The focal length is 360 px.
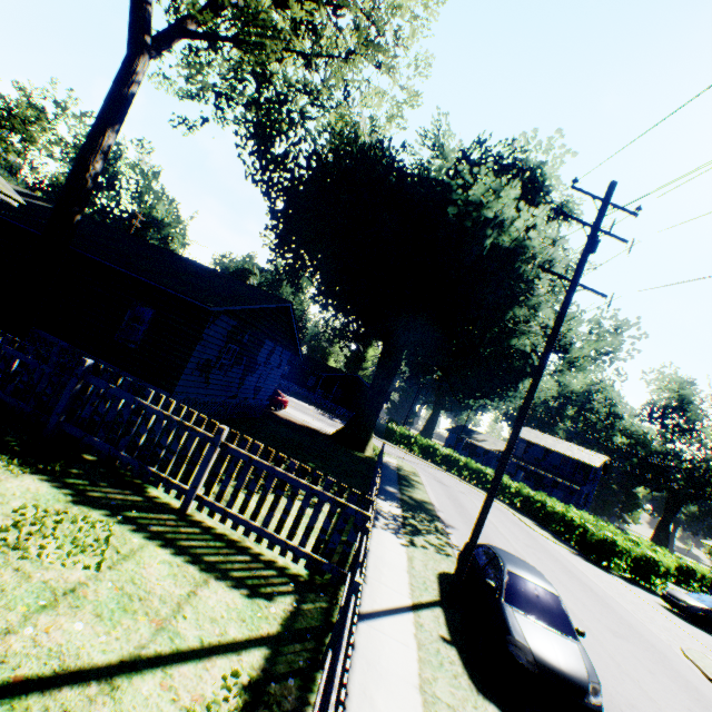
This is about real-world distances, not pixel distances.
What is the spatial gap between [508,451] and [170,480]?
8039 millimetres

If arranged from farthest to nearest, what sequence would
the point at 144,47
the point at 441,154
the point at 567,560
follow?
the point at 441,154, the point at 567,560, the point at 144,47

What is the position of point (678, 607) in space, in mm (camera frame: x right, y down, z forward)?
(17571, 13747, 19422)

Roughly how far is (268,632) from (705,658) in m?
18.3

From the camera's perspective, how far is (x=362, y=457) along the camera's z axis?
80.2 feet

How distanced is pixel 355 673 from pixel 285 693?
1.17m

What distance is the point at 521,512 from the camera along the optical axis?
109 feet

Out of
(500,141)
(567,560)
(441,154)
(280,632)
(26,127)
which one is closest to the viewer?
(280,632)

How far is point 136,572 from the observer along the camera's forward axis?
535 cm

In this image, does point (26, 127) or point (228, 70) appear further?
point (26, 127)

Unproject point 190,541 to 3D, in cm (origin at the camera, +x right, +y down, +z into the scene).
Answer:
(-311, 349, 670)

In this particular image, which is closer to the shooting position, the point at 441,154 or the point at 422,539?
the point at 422,539

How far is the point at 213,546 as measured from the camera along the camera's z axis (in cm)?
684

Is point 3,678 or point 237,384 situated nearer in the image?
point 3,678

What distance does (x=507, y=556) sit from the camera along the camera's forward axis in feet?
29.3

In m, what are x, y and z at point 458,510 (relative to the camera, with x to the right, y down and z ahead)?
(6.17, 9.24, 21.36)

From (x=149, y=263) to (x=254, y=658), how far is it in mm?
14255

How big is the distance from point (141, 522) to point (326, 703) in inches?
185

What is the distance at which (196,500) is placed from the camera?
7.66m

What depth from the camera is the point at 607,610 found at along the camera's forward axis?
14.4m

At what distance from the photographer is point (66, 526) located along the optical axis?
5.64 metres

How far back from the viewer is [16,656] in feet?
11.7

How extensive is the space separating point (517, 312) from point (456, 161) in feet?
39.0
